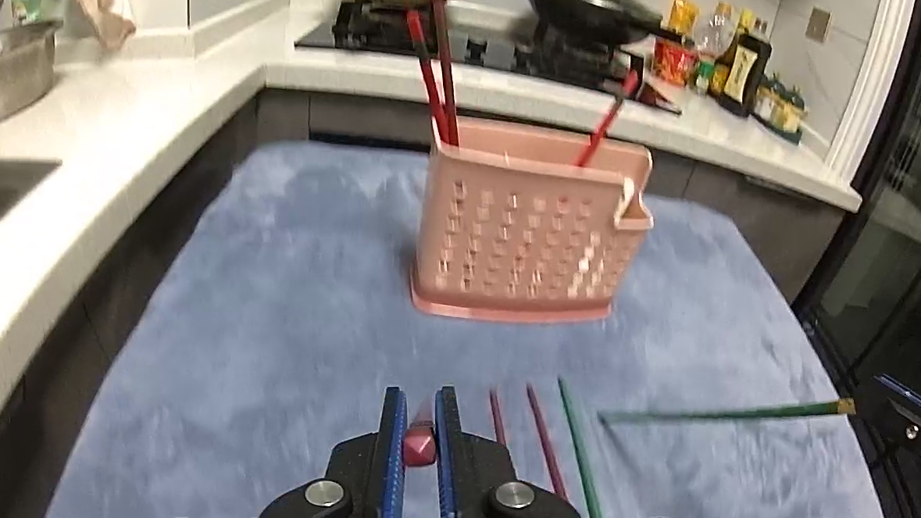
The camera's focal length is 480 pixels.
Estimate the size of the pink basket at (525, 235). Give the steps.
Actual size ≈ 16.2 cm
Opposite edges: (521, 321), (550, 130)
Size in the image = sqrt((550 - 521)^2 + (321 - 130)^2) = 193 px
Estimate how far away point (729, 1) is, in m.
1.038
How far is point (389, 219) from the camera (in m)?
0.494
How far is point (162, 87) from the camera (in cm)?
58.2
